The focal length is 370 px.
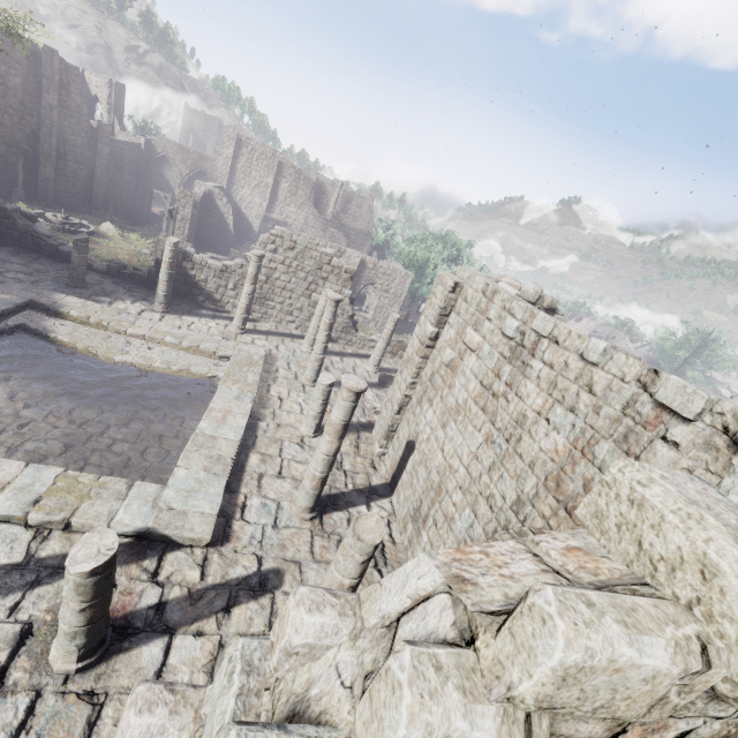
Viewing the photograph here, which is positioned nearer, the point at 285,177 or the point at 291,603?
the point at 291,603

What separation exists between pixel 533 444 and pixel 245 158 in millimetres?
48805

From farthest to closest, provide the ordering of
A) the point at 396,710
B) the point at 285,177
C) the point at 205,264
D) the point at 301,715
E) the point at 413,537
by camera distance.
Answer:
the point at 285,177
the point at 205,264
the point at 413,537
the point at 301,715
the point at 396,710

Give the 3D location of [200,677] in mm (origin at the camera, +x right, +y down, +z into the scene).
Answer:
(-2670, 4875, 5832)

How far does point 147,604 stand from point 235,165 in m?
48.5

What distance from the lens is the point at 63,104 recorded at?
108 ft

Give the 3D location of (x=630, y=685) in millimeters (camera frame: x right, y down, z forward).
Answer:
(767, 930, 1084)

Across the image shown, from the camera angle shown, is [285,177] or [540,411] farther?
[285,177]

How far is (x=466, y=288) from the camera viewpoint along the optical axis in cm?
1034

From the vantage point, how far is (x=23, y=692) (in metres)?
5.00

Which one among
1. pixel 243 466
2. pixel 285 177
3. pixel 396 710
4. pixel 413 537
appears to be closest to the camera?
pixel 396 710

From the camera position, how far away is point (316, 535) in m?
9.11

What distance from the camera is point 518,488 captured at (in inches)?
263

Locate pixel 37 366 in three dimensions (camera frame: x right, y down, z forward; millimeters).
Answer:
(-9939, -86, 11062)

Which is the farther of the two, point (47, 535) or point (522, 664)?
point (47, 535)

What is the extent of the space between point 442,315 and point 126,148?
4546 centimetres

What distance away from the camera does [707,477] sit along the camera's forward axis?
4094 millimetres

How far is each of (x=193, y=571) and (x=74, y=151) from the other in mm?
44675

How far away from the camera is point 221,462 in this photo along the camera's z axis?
9.56 meters

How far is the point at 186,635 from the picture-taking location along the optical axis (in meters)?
6.25

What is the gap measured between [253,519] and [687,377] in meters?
70.4

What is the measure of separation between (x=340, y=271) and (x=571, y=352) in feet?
49.8

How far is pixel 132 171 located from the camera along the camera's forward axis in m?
40.8
